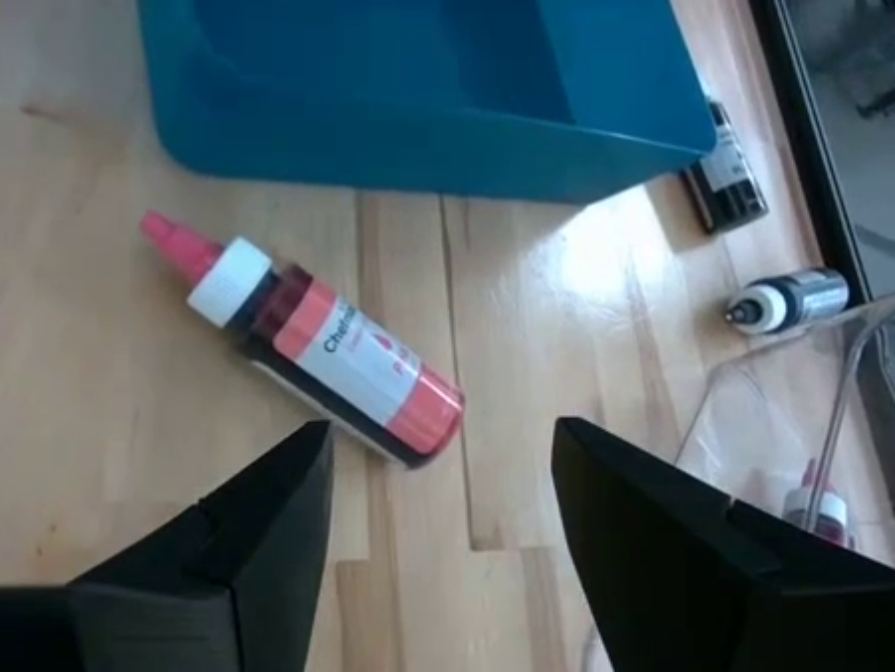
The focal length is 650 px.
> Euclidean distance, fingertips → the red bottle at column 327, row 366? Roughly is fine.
My estimate: 4 in.
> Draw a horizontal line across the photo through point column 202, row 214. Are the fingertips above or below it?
In the photo, the fingertips are below point column 202, row 214.
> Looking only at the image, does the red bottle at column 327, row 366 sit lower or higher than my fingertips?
In the image, the red bottle at column 327, row 366 appears higher than the fingertips.
